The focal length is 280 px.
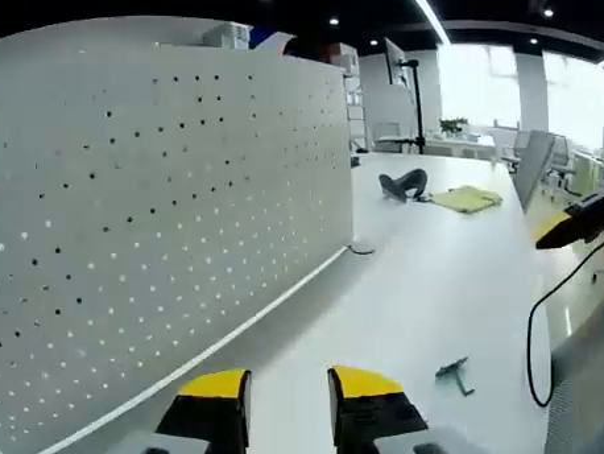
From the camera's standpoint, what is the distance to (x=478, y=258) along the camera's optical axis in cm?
48.4

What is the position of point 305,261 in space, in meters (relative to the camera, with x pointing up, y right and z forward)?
(-0.059, 0.006, 0.471)

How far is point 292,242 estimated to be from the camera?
433 millimetres

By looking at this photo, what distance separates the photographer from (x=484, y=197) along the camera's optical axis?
787 mm

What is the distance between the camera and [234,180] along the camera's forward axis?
323 mm

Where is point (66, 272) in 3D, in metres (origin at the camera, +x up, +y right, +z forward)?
(-0.038, -0.208, 0.179)

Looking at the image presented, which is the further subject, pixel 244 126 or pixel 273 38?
pixel 273 38

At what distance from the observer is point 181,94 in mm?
246

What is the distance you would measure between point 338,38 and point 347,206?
220.66 inches

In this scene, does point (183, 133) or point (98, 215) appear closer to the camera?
point (98, 215)

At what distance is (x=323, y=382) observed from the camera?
0.279 meters

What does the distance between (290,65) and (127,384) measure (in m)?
0.476

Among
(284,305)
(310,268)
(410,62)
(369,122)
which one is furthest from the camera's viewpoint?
(369,122)

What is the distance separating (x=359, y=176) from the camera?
4.123 ft

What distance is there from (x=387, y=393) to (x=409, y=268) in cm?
44.2

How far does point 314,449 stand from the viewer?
199 millimetres

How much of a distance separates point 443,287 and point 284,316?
26.7 cm

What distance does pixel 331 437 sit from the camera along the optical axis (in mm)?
211

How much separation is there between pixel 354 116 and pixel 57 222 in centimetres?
508.1

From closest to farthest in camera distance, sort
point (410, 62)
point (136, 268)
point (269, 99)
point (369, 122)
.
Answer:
point (136, 268)
point (269, 99)
point (410, 62)
point (369, 122)

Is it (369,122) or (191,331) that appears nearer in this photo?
(191,331)

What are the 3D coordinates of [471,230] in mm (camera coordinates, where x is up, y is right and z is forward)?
(-4, 425, 606)

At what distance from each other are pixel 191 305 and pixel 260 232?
0.439ft
